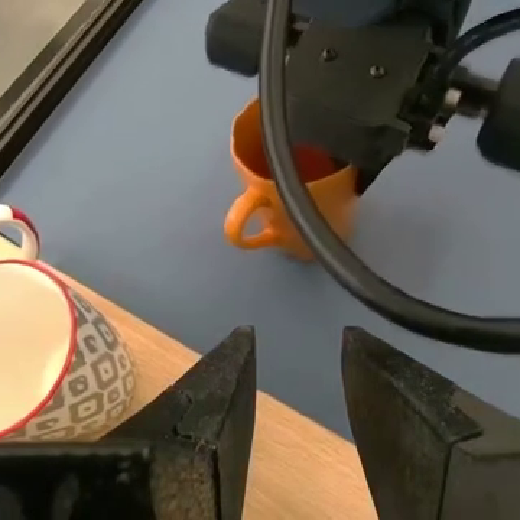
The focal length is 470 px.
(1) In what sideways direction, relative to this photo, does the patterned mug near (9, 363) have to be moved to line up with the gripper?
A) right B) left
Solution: A) right
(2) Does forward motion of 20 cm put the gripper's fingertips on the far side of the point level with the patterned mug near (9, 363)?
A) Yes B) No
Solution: A) Yes
